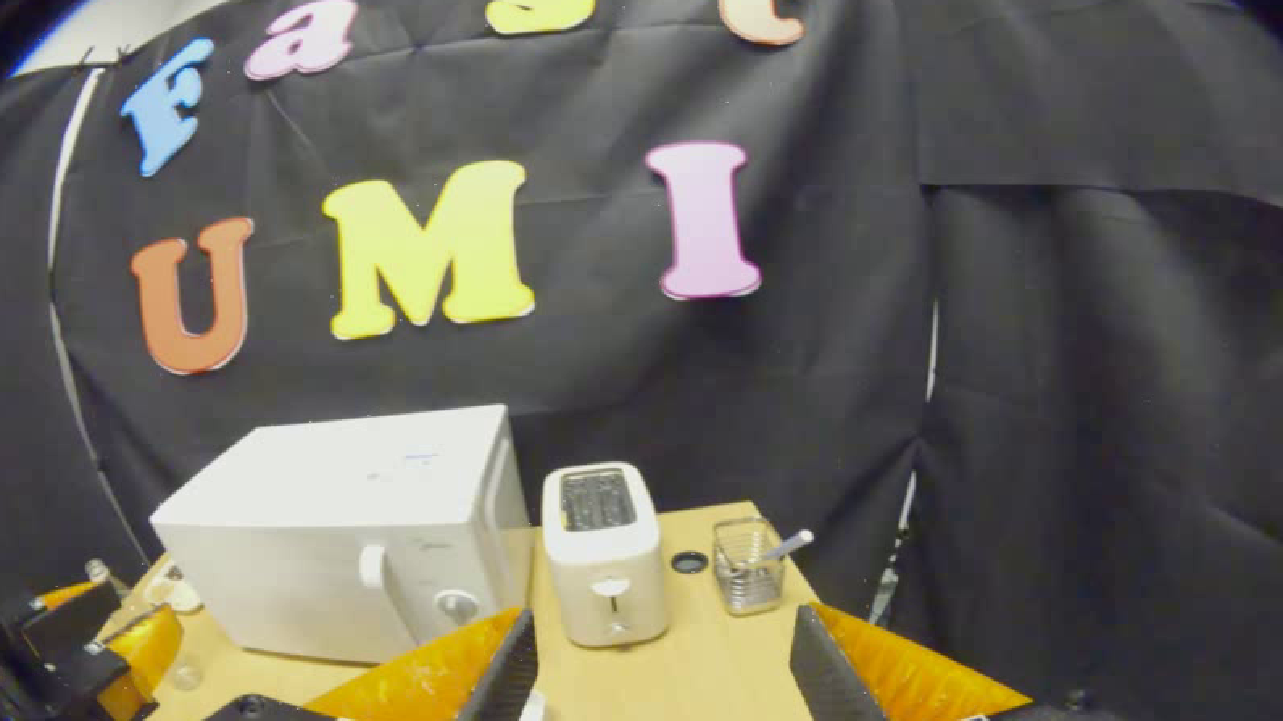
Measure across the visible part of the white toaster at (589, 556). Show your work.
Physical size ≈ 12.2 cm
Opposite edges: (549, 563), (660, 546)
Size in pixels = sqrt((660 - 549)^2 + (563 - 546)^2) = 112 px
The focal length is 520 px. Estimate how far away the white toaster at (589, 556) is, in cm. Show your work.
Distance from the camera = focal length * physical size / size in pixels = 520 * 12.2 / 112 = 56.6 cm
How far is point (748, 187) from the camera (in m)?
0.80
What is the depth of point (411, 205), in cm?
75.1
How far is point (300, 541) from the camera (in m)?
0.43
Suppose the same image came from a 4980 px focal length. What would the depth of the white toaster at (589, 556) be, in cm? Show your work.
Distance from the camera = focal length * physical size / size in pixels = 4980 * 12.2 / 112 = 542.5 cm
